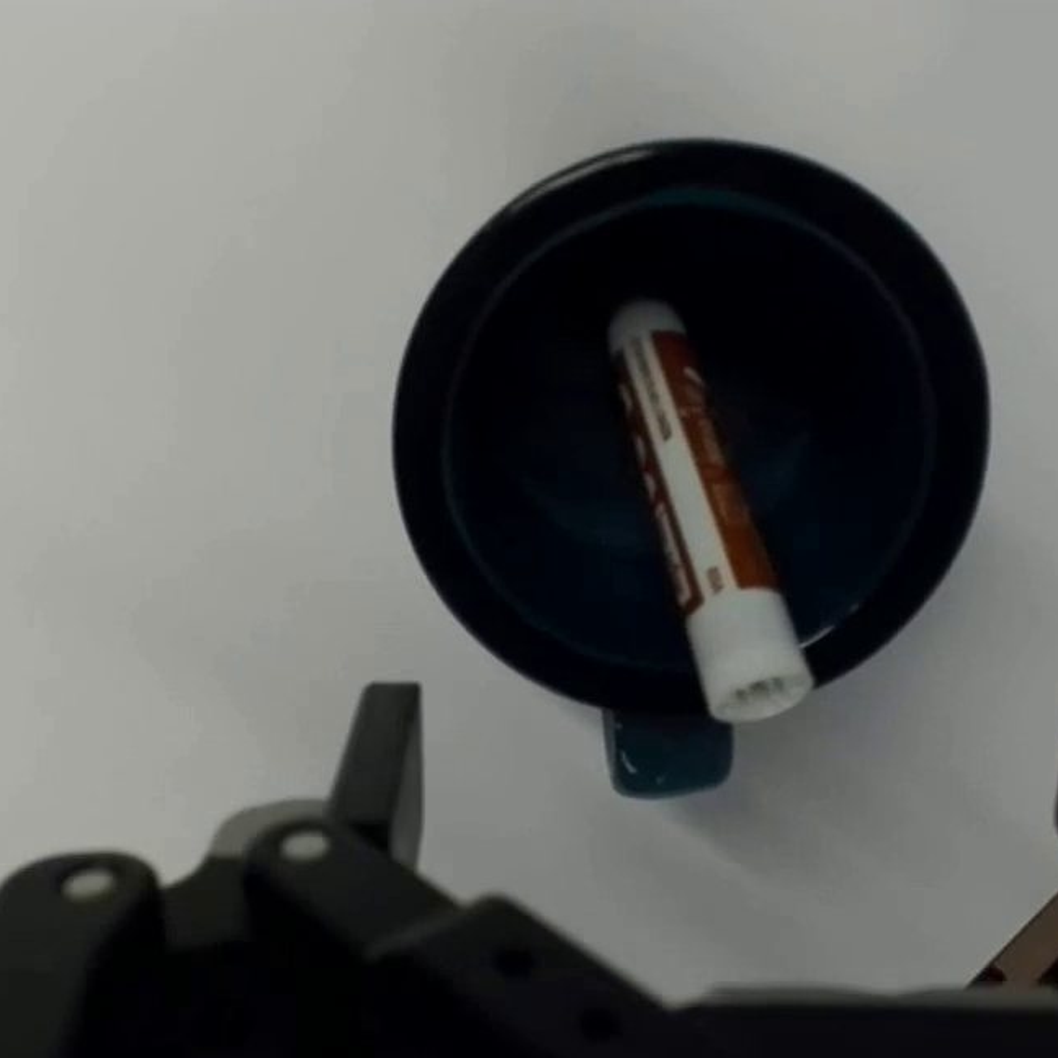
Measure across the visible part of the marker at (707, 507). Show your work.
Actual size ≈ 1.6 cm
Edge pixels: (659, 524), (743, 496)
Size in the image = √((743 - 659)² + (524 - 496)²) = 89 px
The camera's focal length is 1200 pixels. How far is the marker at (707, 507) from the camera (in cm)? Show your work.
Depth = focal length · actual size / size in the image = 1200 · 1.6 / 89 = 21.6 cm
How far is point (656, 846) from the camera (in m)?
0.33
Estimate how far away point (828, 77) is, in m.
0.27
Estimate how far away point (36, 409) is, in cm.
29.9
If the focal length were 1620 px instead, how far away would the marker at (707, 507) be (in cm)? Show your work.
Depth = focal length · actual size / size in the image = 1620 · 1.6 / 89 = 29.1 cm
